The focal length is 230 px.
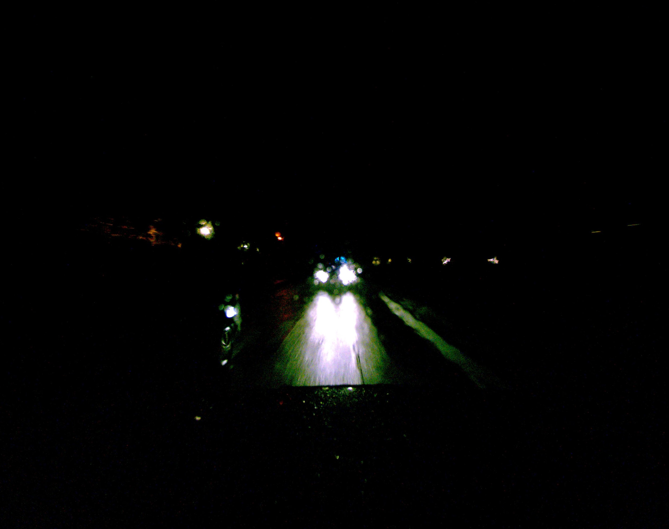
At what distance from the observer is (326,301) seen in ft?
34.4

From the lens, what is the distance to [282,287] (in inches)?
679

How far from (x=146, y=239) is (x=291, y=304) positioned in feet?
59.7

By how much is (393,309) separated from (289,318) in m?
3.40

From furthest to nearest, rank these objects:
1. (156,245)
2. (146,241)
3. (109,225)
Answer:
1. (156,245)
2. (146,241)
3. (109,225)

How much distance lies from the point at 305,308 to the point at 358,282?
436 inches

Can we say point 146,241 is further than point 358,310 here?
Yes

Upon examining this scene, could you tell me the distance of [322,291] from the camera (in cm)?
1453

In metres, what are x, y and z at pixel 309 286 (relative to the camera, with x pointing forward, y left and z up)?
(17.60, 2.00, -1.46)

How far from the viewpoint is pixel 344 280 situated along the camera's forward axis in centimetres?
1491

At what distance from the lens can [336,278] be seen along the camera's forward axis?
14.9m

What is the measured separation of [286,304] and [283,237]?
19934 mm

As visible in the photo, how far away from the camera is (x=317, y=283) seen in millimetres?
20343

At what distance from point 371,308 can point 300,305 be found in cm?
298

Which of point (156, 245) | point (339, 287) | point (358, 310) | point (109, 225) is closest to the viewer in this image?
point (358, 310)

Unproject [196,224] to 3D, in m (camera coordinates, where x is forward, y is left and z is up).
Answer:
(69.54, 41.27, 12.58)

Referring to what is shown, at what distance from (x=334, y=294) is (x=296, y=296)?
2.01 meters

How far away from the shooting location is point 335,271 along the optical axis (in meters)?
14.1

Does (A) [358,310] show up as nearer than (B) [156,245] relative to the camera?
Yes

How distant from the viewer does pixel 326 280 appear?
46.2ft

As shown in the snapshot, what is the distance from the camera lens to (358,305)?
366 inches

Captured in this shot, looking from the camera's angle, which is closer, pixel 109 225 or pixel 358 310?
pixel 358 310

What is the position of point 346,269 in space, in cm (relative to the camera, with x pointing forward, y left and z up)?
(1492, -70, -13)
